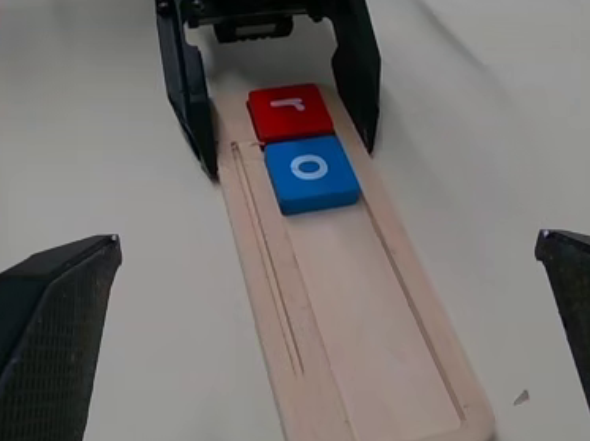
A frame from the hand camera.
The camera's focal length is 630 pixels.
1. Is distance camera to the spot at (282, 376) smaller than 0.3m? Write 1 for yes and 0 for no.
1
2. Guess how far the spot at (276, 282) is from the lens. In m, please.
0.215
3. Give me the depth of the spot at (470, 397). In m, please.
0.194
